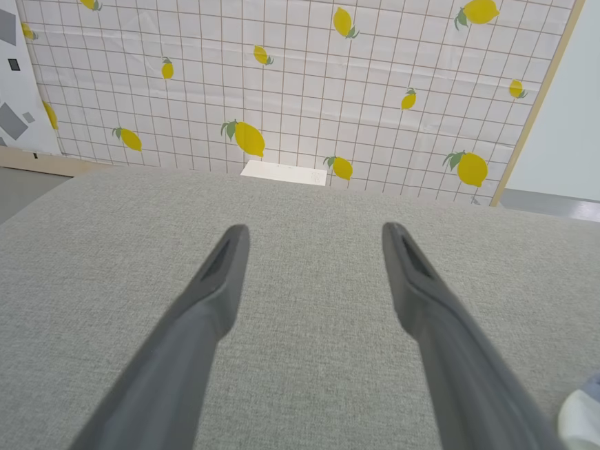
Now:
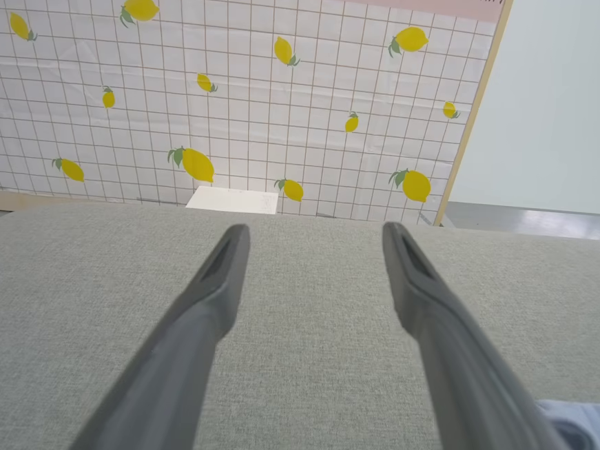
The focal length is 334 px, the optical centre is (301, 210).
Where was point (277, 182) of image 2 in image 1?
[326, 160]
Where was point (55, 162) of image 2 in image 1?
[115, 131]
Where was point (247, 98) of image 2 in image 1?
[303, 72]
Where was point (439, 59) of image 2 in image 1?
[510, 33]
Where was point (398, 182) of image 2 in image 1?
[453, 165]
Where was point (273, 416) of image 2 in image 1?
[357, 376]
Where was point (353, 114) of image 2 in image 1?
[410, 90]
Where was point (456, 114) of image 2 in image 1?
[523, 93]
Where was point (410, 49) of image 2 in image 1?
[478, 22]
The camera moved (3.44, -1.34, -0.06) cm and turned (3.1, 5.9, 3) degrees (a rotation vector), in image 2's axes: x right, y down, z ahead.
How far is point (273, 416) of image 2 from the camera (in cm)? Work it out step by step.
In image 1: (357, 376)
Lens distortion: small
With the camera's turn undone = (357, 376) rotated by (-3.1, -5.9, -3) degrees = (332, 394)
Parallax in x = 332 - 273 = 59 px
Pixels from centre = 332 - 301 = 31 px
Depth = (focal length * move right - pixels from centre * move ahead) / parallax = (334 * 3.44 - 31 * (-0.06)) / 59 = (1148.96 - (-1.86)) / 59 = 1150.82 / 59 = 19.5 cm
